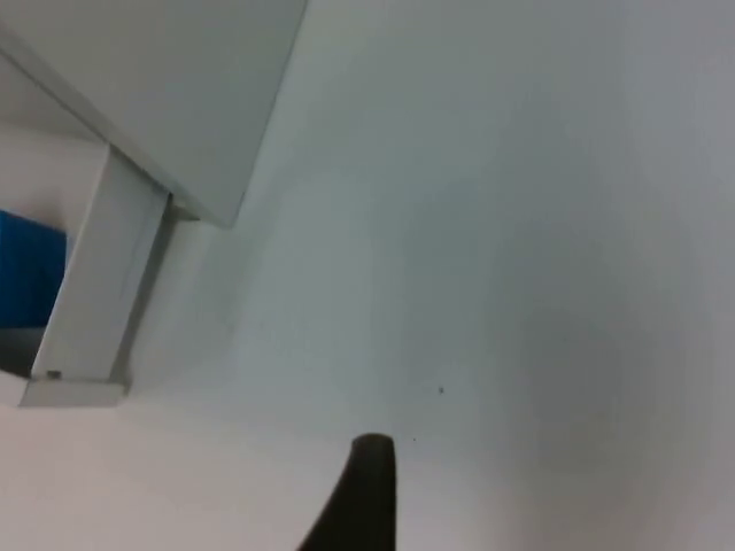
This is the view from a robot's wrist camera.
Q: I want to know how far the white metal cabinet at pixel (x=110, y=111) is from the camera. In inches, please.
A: The camera is 10.2 inches from the white metal cabinet at pixel (x=110, y=111).
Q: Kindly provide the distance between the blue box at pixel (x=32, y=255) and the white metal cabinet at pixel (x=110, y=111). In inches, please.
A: Approximately 4.7 inches.
